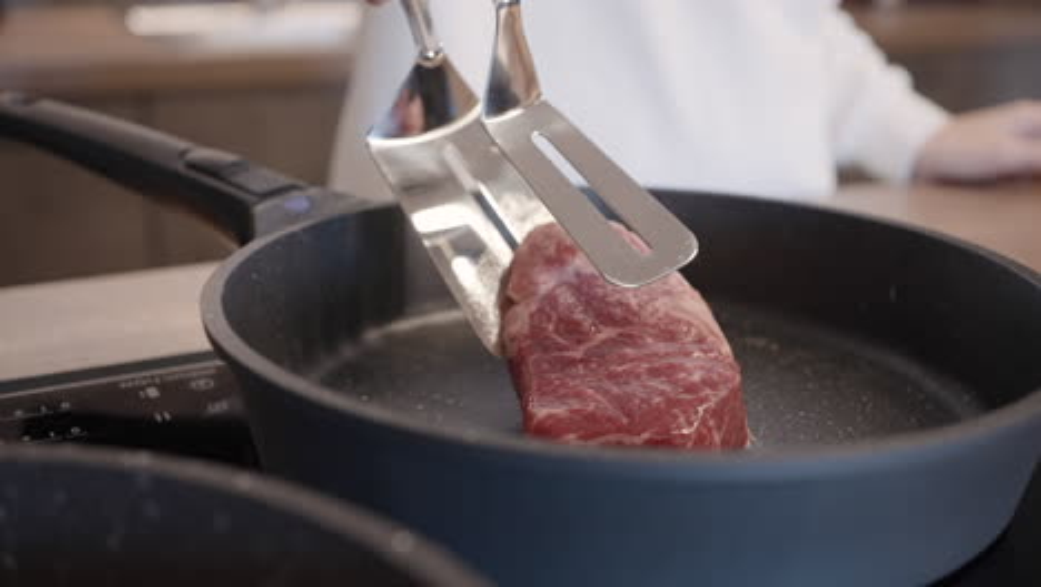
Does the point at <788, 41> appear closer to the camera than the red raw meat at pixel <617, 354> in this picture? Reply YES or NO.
NO
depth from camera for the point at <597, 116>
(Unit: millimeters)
974 mm
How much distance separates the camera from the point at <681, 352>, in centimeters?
70.1 cm
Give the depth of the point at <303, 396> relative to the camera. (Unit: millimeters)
618 mm
